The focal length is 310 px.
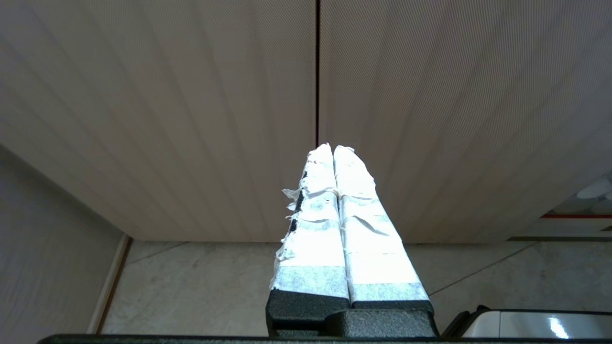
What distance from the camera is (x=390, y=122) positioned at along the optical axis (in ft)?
1.147

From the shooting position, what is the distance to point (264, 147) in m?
0.394

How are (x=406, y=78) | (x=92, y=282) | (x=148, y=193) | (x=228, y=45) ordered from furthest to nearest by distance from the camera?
(x=92, y=282) → (x=148, y=193) → (x=406, y=78) → (x=228, y=45)

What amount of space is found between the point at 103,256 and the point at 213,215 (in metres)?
0.311

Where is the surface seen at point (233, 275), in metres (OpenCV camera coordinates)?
(-0.171, 0.228, 0.721)

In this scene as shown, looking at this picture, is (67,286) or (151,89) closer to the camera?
(151,89)

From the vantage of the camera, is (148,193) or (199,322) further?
(199,322)

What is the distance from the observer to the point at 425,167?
1.412 feet

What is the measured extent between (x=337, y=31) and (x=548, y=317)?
468 millimetres

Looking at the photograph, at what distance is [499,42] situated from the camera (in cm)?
26.1

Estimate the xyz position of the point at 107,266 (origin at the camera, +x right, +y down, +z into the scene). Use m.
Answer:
(-0.448, 0.201, 0.693)

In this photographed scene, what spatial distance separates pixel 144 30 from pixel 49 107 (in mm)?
178

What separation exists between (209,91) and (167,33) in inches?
2.59

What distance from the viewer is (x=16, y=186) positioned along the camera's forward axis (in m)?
0.482

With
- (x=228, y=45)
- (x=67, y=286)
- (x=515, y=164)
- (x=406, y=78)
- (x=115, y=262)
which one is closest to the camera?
(x=228, y=45)

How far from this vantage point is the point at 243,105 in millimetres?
330

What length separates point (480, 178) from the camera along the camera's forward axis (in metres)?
0.455

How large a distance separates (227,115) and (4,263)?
0.439m

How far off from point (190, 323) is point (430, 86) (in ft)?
2.162

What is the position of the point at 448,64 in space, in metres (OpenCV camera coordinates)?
(0.128, -0.102, 0.281)

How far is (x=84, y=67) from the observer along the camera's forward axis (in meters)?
0.292

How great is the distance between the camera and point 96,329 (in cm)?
64.9

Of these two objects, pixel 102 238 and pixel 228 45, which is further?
pixel 102 238
